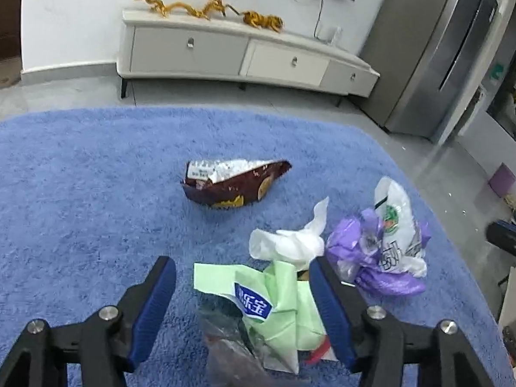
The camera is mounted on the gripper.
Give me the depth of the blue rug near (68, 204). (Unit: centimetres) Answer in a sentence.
The blue rug near (68, 204) has a depth from the camera of 17.7 cm.
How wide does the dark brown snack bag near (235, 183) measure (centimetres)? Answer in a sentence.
The real-world width of the dark brown snack bag near (235, 183) is close to 3.8 cm.
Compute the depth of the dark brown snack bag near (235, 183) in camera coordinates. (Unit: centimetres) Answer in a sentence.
The distance from the camera to the dark brown snack bag near (235, 183) is 20.0 cm.
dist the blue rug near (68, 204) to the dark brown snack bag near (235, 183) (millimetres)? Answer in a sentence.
As the crow flies, the blue rug near (68, 204) to the dark brown snack bag near (235, 183) is 136 mm.
